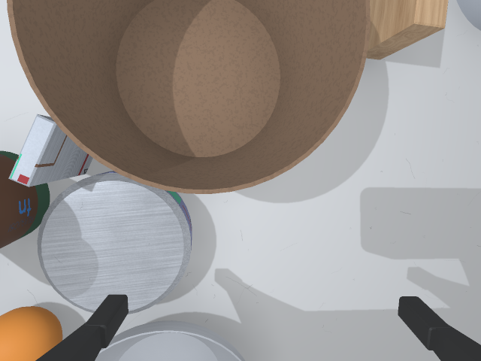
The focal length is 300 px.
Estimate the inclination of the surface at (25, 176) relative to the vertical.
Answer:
89 degrees
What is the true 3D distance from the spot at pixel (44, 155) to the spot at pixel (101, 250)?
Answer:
0.063 m
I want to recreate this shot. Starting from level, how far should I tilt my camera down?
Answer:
80 degrees
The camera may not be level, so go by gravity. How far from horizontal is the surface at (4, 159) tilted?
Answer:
89 degrees
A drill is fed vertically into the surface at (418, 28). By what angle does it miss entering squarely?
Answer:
90 degrees
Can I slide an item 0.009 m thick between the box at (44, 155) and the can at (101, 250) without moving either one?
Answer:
no
